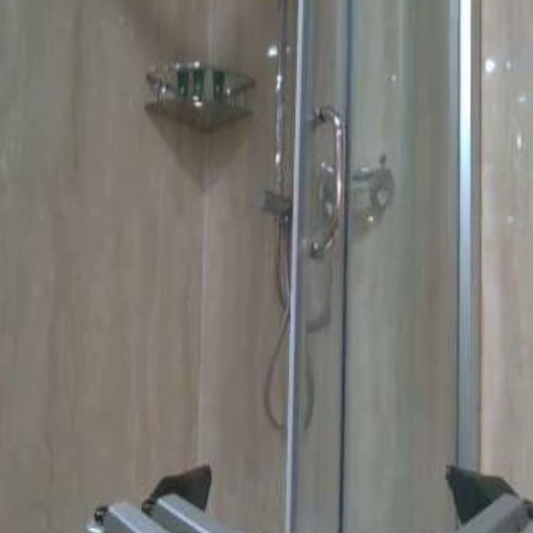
Prompt: What's the depth to the corner shelf at 200,95? I need it in m. Roughly is fine. Reply in plain English.
Response: It's roughly 1.4 metres from the lens.

Prompt: Length of the corner shelf at 200,95? I need it in m. Roughly is fine. Reply in plain English.
Response: I'd say 0.3 metres.

